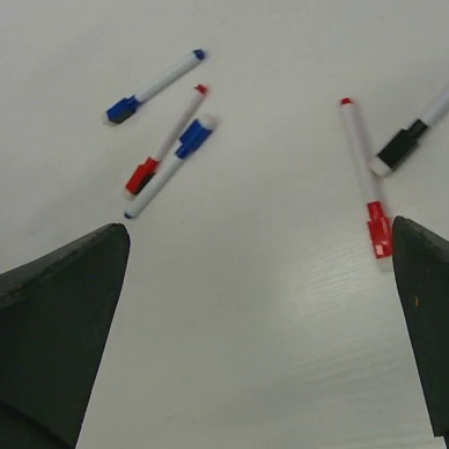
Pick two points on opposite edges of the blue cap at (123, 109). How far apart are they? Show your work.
True size ~ 3.2 cm
Edges: (108, 121), (137, 99)
Size in pixels = sqrt((137 - 108)**2 + (121 - 99)**2) = 36 px
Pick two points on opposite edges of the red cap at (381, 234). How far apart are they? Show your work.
True size ~ 3.3 cm
Edges: (374, 201), (386, 255)
Size in pixels = sqrt((386 - 374)**2 + (255 - 201)**2) = 55 px
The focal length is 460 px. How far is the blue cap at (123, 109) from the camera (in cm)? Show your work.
Distance = focal length * true size / size in pixels = 460 * 3.2 / 36 = 40.9 cm
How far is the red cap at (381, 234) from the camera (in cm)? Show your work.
Distance = focal length * true size / size in pixels = 460 * 3.3 / 55 = 27.6 cm
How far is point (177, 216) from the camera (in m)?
0.357
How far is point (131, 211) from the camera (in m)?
0.372
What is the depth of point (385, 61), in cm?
29.4
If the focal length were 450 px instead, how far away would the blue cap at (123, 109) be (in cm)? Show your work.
Distance = focal length * true size / size in pixels = 450 * 3.2 / 36 = 40.0 cm
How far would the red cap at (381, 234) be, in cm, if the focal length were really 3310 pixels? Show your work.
Distance = focal length * true size / size in pixels = 3310 * 3.3 / 55 = 198.6 cm
